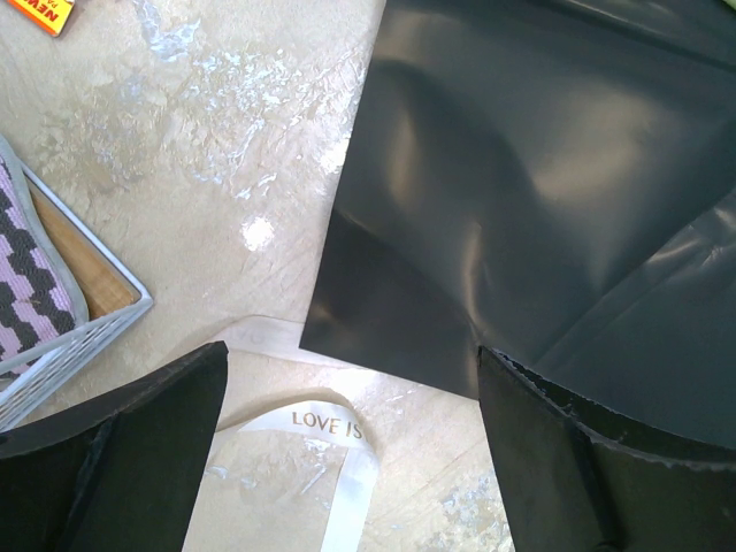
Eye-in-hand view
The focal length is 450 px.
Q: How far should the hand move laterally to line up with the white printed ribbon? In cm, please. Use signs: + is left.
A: 2.2
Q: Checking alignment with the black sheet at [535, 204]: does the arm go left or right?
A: right
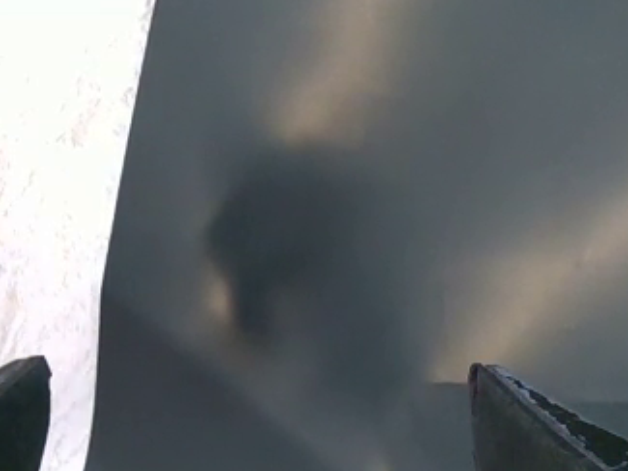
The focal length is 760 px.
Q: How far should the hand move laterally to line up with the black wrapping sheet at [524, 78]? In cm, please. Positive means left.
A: -7.5
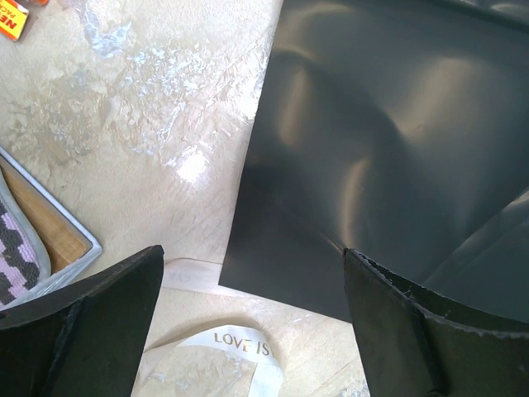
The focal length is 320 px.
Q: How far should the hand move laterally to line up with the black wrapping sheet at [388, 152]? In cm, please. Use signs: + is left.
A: -10.2
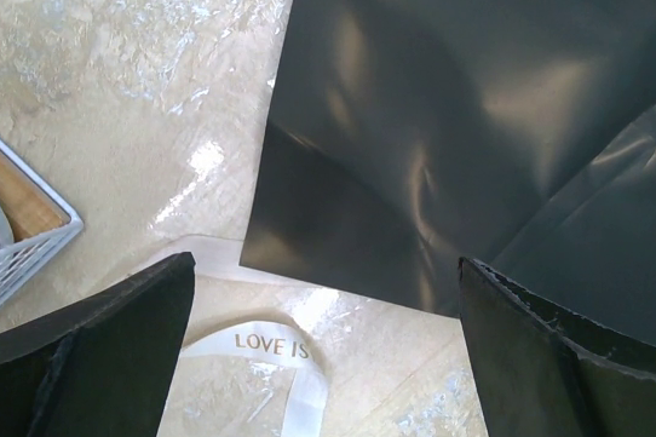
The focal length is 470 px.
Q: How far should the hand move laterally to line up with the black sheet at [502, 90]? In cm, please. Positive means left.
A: -10.7
